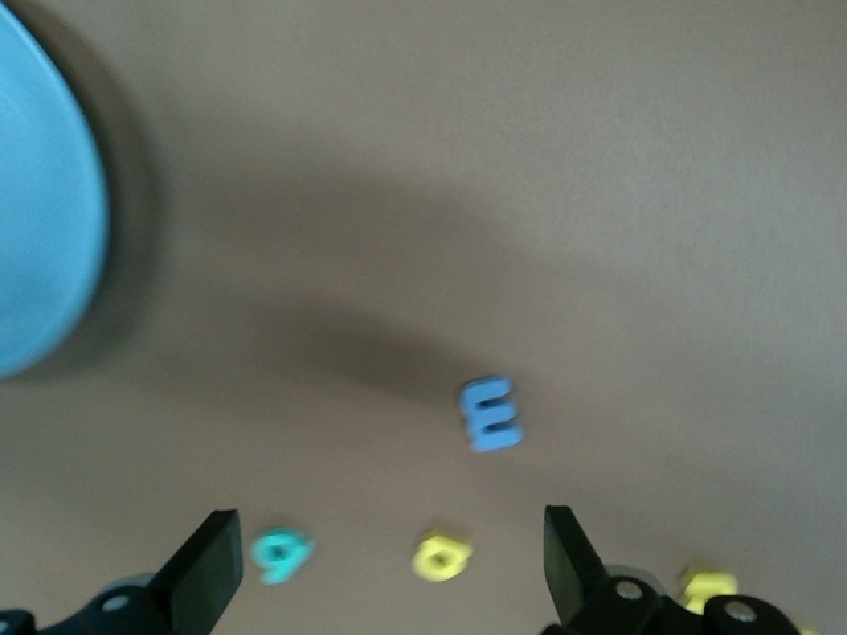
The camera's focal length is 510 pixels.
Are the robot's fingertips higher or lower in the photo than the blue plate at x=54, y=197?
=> lower
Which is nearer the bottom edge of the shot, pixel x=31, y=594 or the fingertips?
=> pixel x=31, y=594
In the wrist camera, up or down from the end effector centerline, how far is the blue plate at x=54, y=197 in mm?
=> 115 mm up
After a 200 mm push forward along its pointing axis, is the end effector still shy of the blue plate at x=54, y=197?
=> no
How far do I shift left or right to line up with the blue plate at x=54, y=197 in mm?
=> 169 mm to the left
